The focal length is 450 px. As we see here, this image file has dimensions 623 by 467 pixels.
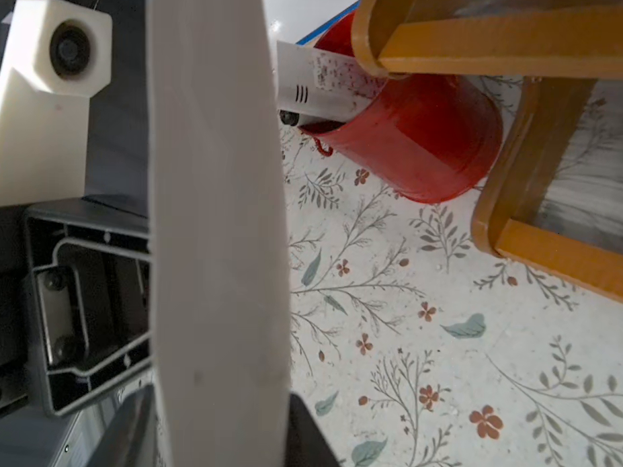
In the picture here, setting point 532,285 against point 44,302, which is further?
point 532,285

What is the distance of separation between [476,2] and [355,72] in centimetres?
12.6

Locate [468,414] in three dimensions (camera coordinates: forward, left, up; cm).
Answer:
(30.9, -8.7, -9.5)

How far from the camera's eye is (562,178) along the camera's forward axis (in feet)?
1.015

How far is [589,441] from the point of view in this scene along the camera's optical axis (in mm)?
268

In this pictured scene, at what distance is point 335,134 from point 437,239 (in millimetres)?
114

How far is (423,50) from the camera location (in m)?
0.193

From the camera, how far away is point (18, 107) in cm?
13.8

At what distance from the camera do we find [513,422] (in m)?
0.292

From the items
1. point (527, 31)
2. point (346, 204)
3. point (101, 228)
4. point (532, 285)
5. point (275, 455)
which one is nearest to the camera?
point (275, 455)

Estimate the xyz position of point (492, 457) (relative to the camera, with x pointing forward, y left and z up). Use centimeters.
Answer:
(29.3, -9.3, -11.0)

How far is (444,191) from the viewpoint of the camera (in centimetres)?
34.9

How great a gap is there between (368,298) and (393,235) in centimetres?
5.0

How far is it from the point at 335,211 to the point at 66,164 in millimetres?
298

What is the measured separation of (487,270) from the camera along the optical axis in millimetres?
324

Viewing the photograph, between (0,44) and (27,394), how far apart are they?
11.0 centimetres

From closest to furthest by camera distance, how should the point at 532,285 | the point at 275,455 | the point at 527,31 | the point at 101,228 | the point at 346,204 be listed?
1. the point at 275,455
2. the point at 101,228
3. the point at 527,31
4. the point at 532,285
5. the point at 346,204

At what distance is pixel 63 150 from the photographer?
0.155 metres

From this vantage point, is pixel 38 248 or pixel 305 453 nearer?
pixel 305 453

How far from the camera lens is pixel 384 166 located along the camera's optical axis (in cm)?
32.5

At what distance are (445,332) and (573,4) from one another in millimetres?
213

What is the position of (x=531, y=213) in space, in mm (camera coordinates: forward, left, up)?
(303, -126, 15)

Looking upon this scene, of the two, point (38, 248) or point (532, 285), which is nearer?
point (38, 248)
